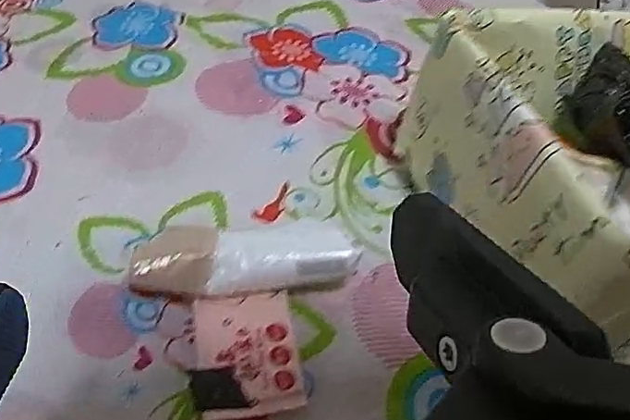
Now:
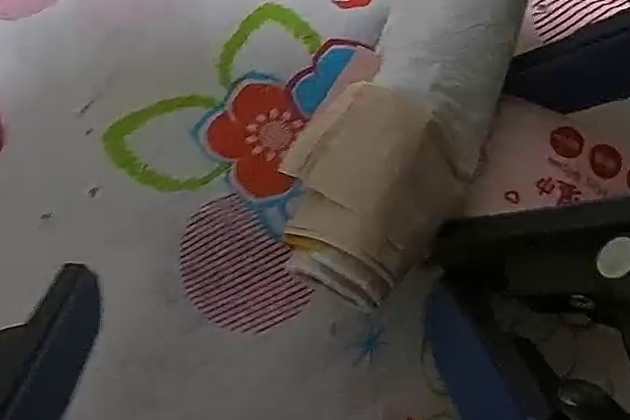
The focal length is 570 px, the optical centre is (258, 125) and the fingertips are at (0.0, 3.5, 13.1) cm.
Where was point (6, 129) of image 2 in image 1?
[37, 182]
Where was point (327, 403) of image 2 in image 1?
[92, 406]
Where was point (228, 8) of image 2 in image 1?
[193, 183]
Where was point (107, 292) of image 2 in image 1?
[32, 297]
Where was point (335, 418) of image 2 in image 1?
[92, 413]
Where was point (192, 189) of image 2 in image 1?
[104, 272]
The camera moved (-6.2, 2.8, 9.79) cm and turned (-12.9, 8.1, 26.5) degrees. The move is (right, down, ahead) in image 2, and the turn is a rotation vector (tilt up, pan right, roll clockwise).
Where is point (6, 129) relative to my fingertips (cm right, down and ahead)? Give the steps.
Match in image 1: (37, 182)
Lens distortion: too large to triangulate
Depth by eye ~ 18.4 cm
Right of the camera ~ -8.7 cm
Down from the camera ~ 0.1 cm
From the fingertips = (right, down, depth) - fingertips = (-8.7, 0.1, 18.4) - (0.0, 3.5, 13.1) = (-8.7, -3.4, 5.3) cm
Between the fingers? no
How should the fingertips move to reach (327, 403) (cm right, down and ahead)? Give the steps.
Match in image 1: (92, 406)
Lens distortion: large, but it mostly cancels out here
Corrected for the turn = (92, 406) rotated by (12.9, -8.1, -26.5) degrees = (133, 329)
Parallax in x = 133 - 327 = -194 px
Pixels from centre = 133 - 258 = -125 px
Depth = (focal length * move right - pixels from centre * move ahead) / parallax = (570 * (-6.2) - (-125) * 9.79) / (-194) = (-3534 - (-1223.75)) / (-194) = -2310.25 / (-194) = 11.9 cm
Right of the camera ~ 1.6 cm
Down from the camera ~ 6.4 cm
From the fingertips = (right, down, depth) - fingertips = (1.6, 6.4, 11.9) - (0.0, 3.5, 13.1) = (1.6, 2.9, -1.2) cm
Between the fingers? no
